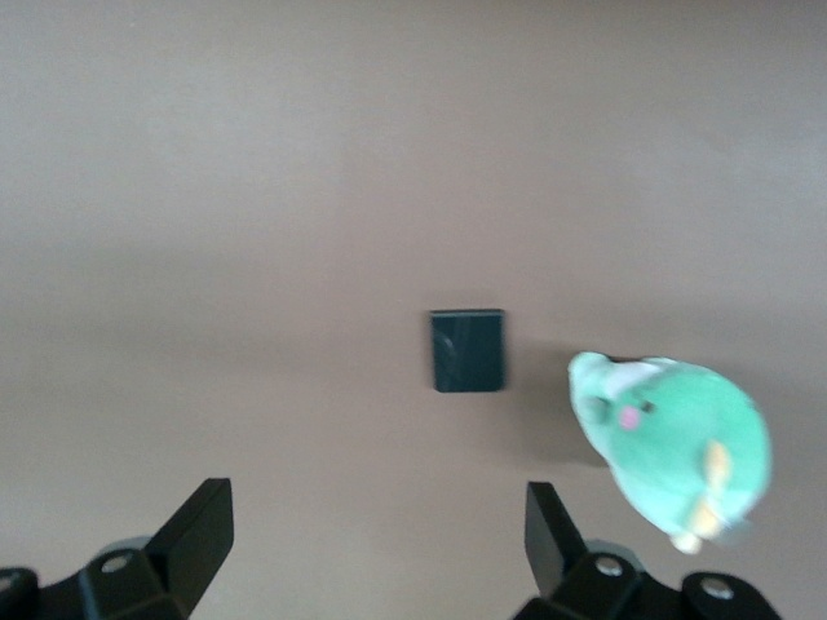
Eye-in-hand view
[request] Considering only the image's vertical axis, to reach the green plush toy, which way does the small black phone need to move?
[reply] down
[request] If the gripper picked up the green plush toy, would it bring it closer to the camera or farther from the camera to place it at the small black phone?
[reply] farther
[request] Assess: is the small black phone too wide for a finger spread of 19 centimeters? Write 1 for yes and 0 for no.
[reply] 0
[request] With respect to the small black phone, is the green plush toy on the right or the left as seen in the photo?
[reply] right
